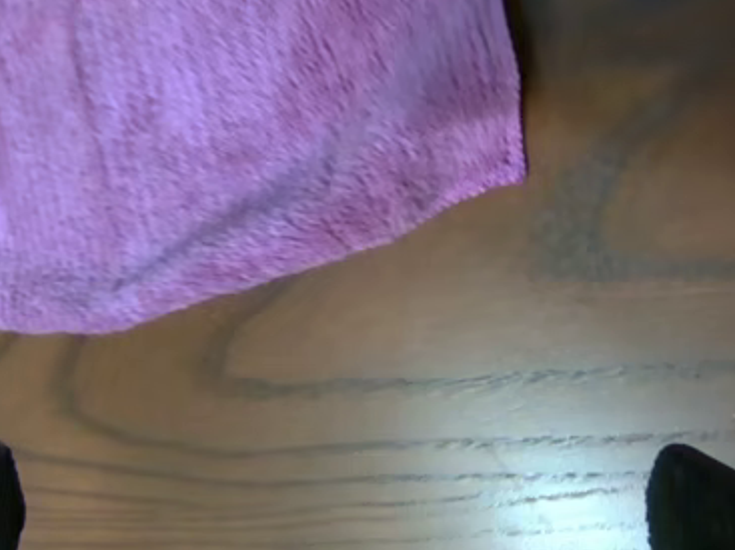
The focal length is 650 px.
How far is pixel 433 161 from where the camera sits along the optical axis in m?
0.176

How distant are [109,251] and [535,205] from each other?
17.0 cm

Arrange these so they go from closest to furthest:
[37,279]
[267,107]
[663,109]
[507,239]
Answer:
1. [663,109]
2. [507,239]
3. [267,107]
4. [37,279]

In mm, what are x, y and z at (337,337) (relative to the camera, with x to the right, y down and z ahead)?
(-10, 20, 213)

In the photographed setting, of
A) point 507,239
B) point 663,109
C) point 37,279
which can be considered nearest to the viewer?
point 663,109

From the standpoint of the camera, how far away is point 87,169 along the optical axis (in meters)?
0.256

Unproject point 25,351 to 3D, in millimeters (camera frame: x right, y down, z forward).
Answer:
(-164, 36, 301)

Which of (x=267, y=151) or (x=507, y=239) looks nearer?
(x=507, y=239)

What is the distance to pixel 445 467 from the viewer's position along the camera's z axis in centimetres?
19.9

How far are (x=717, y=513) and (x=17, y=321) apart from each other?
0.279 metres

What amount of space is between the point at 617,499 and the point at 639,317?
0.161ft

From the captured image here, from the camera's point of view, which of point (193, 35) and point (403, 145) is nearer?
point (403, 145)

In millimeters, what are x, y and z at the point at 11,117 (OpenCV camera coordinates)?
(-160, -71, 279)

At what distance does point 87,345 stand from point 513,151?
20.1cm

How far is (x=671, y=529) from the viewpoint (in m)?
0.092

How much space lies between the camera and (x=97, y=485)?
0.936 feet

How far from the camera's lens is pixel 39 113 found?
27.0 centimetres

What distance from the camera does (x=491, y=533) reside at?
0.195m

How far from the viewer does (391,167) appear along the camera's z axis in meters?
0.175

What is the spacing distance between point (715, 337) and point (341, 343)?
4.15 inches

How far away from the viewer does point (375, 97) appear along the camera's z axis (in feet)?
0.623

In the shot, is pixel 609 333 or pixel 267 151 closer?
pixel 609 333

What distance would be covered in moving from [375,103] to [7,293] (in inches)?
7.88
